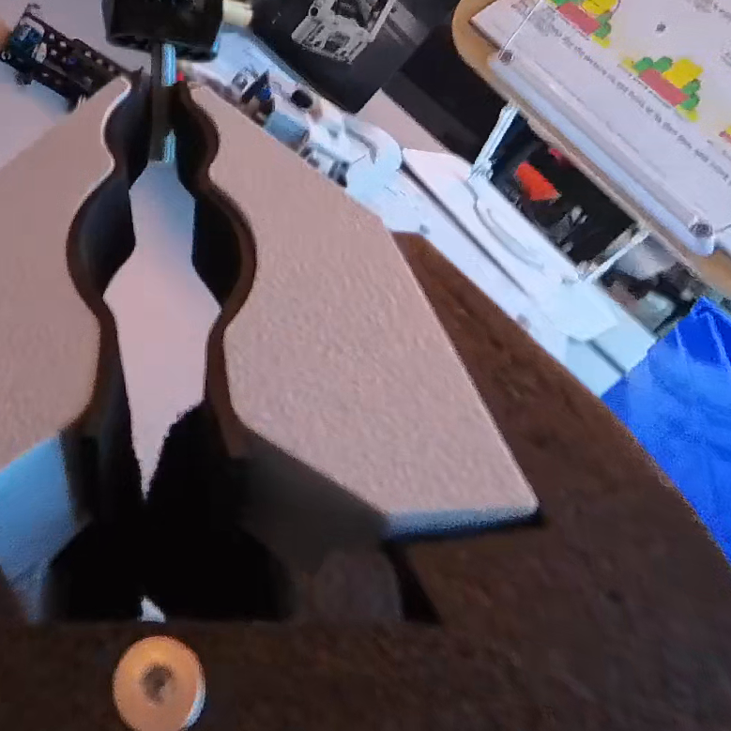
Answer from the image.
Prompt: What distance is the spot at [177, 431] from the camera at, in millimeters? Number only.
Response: 273

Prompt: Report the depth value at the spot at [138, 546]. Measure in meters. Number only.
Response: 0.243

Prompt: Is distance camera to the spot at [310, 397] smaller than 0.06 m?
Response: No

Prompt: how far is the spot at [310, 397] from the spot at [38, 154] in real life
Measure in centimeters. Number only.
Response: 5.5

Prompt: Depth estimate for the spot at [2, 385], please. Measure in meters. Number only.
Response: 0.072

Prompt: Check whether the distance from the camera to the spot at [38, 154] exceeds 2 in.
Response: Yes

